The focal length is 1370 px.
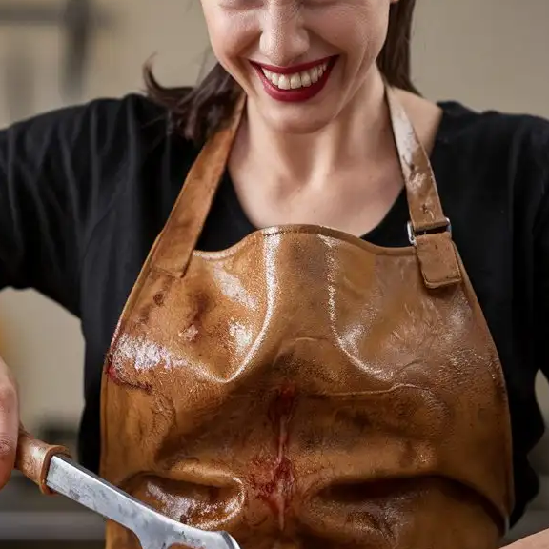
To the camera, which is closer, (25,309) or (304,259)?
(304,259)

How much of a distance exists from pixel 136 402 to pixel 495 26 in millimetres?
2560

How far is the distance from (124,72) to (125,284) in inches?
91.1

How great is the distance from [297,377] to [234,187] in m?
0.27

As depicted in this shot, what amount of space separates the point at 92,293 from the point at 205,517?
29 centimetres

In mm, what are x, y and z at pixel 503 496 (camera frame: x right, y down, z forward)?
(251, 243, 1508)

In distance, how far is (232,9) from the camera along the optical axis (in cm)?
136

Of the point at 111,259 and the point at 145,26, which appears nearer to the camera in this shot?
the point at 111,259

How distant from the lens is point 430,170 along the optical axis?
4.95 feet

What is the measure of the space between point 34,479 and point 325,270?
38 centimetres

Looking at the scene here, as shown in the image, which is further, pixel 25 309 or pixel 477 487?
pixel 25 309

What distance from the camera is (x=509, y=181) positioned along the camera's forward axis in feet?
4.89

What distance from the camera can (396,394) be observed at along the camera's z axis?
4.63ft

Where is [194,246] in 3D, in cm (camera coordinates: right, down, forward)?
(-9, -3, 151)

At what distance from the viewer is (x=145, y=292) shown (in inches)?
59.0

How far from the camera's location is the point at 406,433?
1.42 m

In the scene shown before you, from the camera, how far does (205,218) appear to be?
1526mm

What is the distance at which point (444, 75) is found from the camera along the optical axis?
3.77m

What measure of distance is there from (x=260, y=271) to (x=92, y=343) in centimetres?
23

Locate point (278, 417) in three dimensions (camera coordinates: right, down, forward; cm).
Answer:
(0, 15, 143)

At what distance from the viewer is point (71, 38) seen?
3.69 metres
